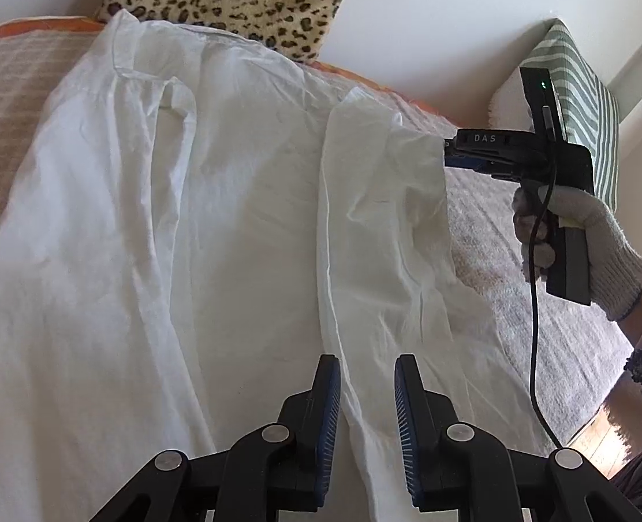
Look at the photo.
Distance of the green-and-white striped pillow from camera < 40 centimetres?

no

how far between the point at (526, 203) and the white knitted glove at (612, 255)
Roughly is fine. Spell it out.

nine centimetres

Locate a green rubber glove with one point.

not found

